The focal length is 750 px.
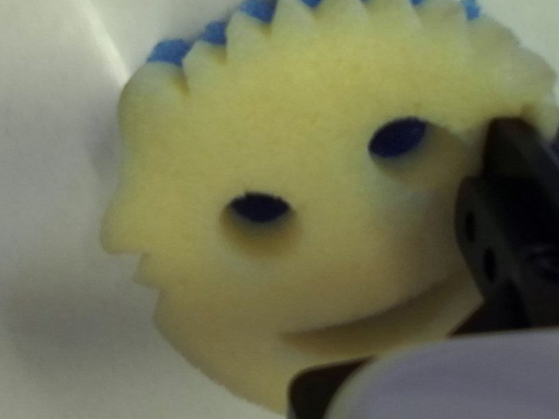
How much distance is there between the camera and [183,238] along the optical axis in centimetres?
16.5

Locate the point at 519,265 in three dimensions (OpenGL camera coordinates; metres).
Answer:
(0.036, -0.008, -0.116)

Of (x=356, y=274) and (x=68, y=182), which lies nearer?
(x=356, y=274)

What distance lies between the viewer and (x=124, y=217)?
162 mm

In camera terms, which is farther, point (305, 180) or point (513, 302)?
point (305, 180)

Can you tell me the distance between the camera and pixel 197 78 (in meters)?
0.147

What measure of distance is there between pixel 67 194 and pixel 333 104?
0.283 feet

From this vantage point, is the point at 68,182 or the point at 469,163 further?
the point at 68,182

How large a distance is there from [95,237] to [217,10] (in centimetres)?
7.1

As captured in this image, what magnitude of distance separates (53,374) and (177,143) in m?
0.107

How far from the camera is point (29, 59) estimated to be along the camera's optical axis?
0.604 feet

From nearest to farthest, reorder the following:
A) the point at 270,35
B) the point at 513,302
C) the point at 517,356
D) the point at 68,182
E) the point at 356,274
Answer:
the point at 517,356 < the point at 513,302 < the point at 270,35 < the point at 356,274 < the point at 68,182

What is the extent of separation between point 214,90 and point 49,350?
0.371ft

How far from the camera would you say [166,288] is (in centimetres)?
17.1

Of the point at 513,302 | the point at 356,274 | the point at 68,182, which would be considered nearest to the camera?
the point at 513,302

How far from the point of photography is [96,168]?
0.646ft

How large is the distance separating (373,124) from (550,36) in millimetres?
63

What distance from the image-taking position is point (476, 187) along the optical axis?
145 mm

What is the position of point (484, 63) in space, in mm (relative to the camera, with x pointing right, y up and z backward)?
(39, 28, -146)

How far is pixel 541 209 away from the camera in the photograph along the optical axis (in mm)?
130

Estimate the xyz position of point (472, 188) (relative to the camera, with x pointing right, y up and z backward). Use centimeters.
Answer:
(3.7, 0.4, -14.6)

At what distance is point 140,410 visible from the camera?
232 mm

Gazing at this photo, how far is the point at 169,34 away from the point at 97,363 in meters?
0.103
